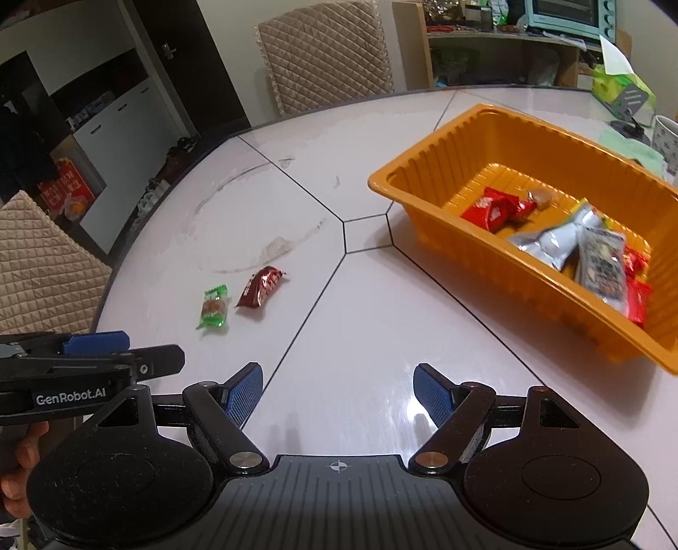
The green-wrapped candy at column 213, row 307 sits 10.7 inches from the camera.
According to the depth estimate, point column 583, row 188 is 9.7 inches from the camera.
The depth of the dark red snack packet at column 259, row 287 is 10.7 inches.
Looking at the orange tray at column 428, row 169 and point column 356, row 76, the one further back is point column 356, row 76.
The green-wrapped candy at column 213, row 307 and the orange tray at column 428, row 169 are 9.2 inches apart.
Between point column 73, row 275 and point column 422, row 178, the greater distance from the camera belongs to point column 73, row 275.
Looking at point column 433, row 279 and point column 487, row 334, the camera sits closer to point column 487, row 334.
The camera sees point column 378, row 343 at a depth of 9.2 inches.
